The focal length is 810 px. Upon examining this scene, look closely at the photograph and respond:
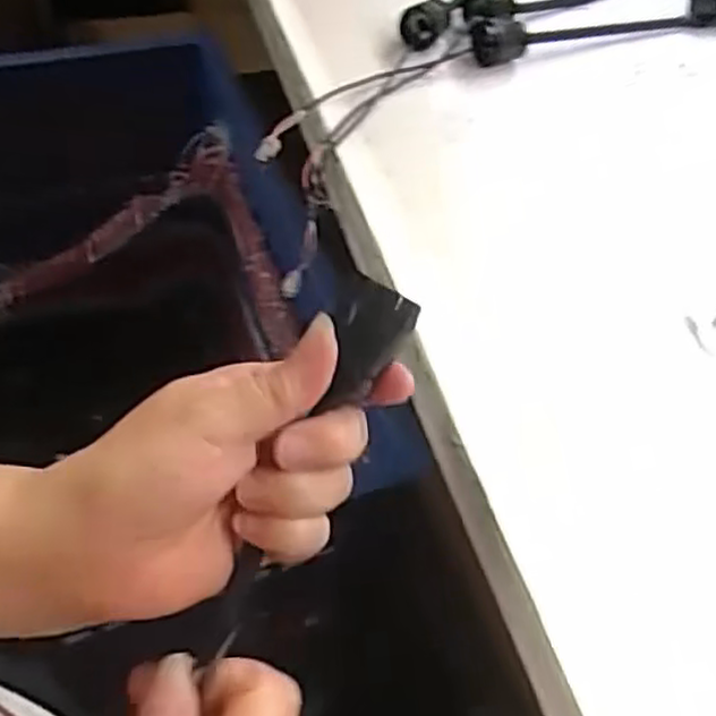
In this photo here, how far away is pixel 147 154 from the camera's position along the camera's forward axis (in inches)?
39.10

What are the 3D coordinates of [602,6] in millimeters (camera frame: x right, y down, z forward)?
(183, -265, 586)

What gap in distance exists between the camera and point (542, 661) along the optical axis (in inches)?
12.12

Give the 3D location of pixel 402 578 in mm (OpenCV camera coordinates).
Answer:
(40, 192, 737)

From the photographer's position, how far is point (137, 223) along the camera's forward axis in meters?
0.930

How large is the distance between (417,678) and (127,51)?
2.375 feet

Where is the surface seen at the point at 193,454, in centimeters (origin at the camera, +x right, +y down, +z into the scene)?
(-5.3, 3.0, 26.4)

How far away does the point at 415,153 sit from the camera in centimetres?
46.1

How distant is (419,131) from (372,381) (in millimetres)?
230

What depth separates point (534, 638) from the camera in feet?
1.016

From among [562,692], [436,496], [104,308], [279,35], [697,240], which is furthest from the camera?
[104,308]

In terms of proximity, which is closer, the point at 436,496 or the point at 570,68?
the point at 570,68

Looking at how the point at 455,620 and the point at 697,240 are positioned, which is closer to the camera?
the point at 697,240

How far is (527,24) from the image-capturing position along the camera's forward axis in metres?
0.541

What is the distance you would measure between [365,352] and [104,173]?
0.834 metres

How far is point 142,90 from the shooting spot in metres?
0.920

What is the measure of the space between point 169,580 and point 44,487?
0.051 metres

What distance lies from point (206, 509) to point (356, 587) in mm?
490

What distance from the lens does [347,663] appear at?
74.7cm

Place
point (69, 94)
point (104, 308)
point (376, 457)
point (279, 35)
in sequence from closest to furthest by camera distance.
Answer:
point (279, 35)
point (376, 457)
point (69, 94)
point (104, 308)

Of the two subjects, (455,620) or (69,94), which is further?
(69,94)

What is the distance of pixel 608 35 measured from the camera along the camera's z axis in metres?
0.553

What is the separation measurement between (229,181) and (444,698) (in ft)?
1.785
